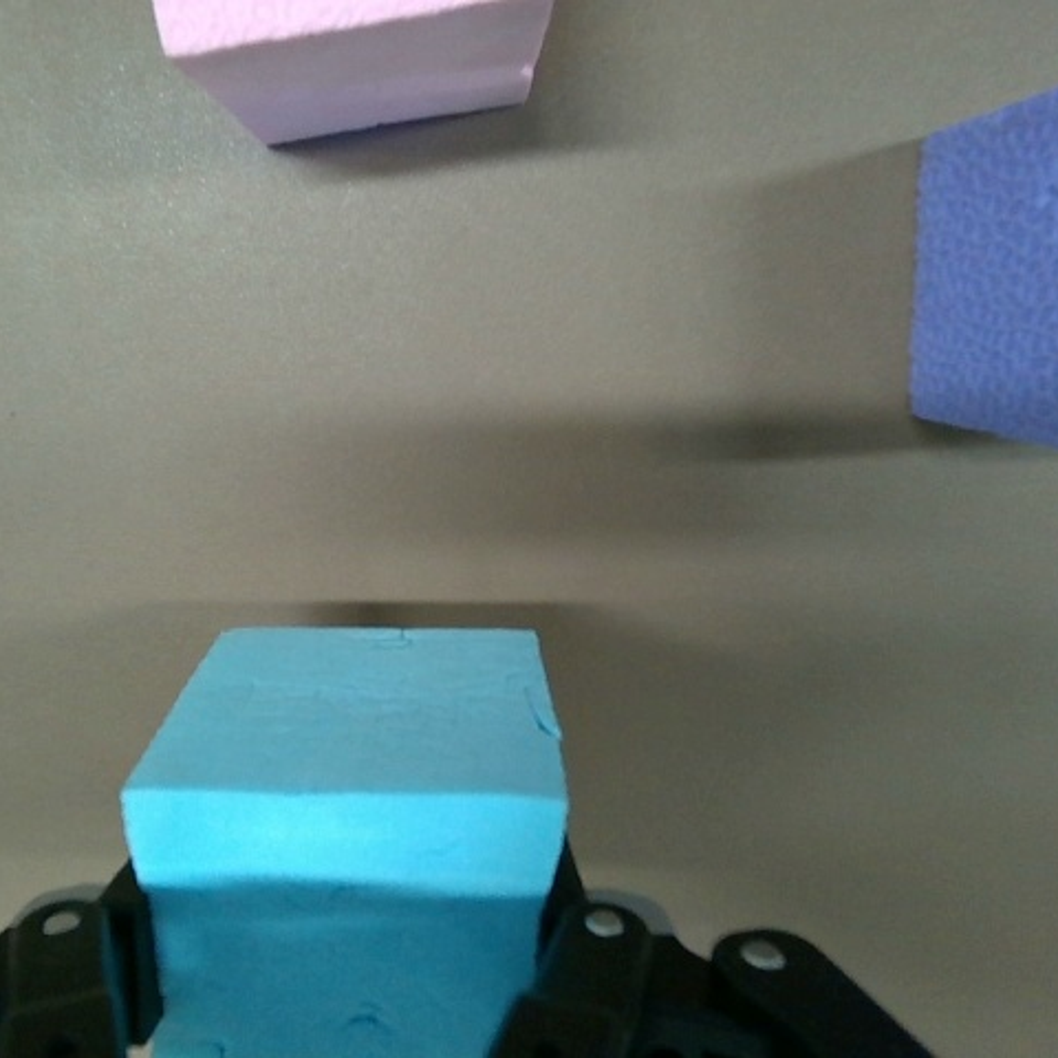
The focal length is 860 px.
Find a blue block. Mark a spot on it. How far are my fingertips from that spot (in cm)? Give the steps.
Where the fingertips would meet: pixel (368, 842), depth ≈ 16.4 cm
Blue block: pixel (1019, 314), depth ≈ 15.3 cm
Ahead = object depth - fingertip depth = 15.3 - 16.4 = -1.1 cm
Right of the fingertips ≈ 11.9 cm
Down from the fingertips ≈ -9.9 cm
Distance = √(ahead² + right² + down²) = √((-1.1)² + 11.9² + (-9.9)²) = 15.5 cm
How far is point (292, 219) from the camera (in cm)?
19.9
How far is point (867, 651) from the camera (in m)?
0.214
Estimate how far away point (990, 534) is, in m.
0.204
